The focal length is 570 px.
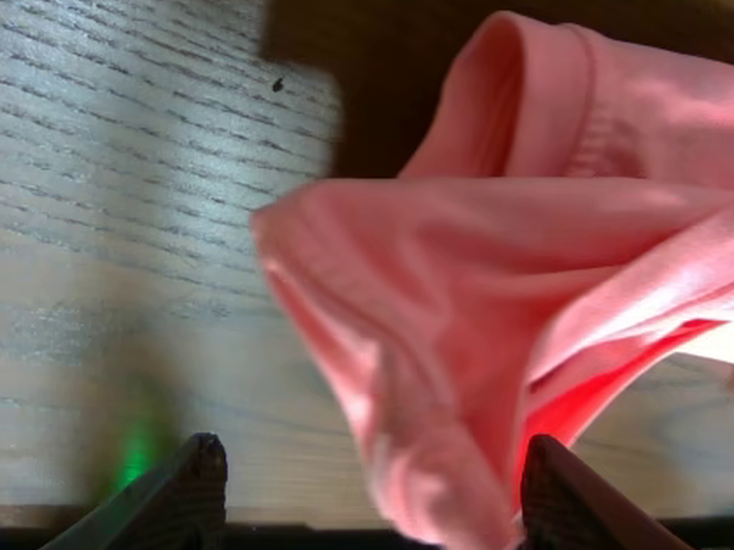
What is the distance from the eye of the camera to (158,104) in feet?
0.394

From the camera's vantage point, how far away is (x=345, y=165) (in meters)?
0.142

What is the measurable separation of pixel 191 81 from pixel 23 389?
5.14 inches

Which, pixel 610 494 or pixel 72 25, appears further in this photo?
pixel 72 25

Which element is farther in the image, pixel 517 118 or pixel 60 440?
pixel 60 440

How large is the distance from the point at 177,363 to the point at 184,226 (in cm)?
6.4

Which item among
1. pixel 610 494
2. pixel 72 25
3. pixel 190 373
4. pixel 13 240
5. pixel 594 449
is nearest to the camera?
pixel 610 494

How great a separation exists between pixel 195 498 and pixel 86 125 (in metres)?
0.082

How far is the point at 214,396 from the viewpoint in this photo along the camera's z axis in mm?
212

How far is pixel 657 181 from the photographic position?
0.121 metres

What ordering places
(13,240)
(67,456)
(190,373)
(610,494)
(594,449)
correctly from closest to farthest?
(610,494), (13,240), (190,373), (67,456), (594,449)

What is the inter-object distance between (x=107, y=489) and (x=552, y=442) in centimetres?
23.1

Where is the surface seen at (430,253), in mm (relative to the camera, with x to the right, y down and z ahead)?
(12, -4, 113)

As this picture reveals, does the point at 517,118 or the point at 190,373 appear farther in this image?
the point at 190,373

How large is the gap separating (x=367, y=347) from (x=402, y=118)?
59 mm

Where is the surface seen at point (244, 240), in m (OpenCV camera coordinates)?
(-0.033, -0.009, 0.155)

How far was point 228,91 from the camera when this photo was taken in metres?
0.121

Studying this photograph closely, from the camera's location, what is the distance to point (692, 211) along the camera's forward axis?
12.2 cm

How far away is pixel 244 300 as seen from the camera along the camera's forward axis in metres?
0.174

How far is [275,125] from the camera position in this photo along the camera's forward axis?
0.129 meters

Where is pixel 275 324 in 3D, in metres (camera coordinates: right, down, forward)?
(-0.030, 0.016, 0.186)

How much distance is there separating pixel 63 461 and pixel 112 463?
0.061 ft

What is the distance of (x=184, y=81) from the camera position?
4.62 inches
